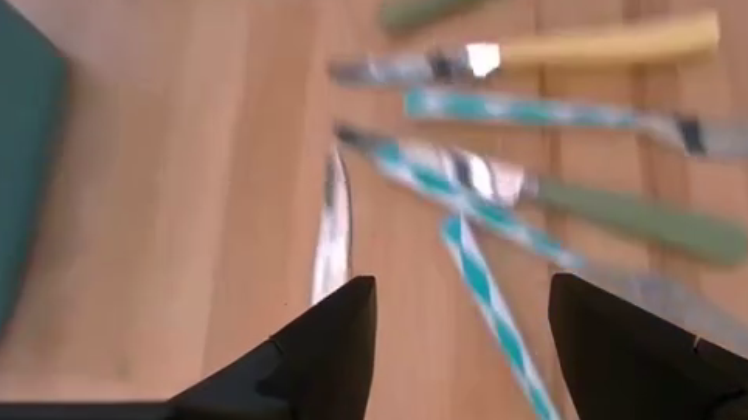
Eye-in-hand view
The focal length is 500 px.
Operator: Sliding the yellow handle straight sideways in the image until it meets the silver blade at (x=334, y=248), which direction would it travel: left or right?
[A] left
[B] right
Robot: A
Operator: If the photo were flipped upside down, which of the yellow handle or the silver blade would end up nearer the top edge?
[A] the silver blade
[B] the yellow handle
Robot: A
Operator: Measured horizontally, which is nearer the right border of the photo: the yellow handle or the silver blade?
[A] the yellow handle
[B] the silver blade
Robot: A
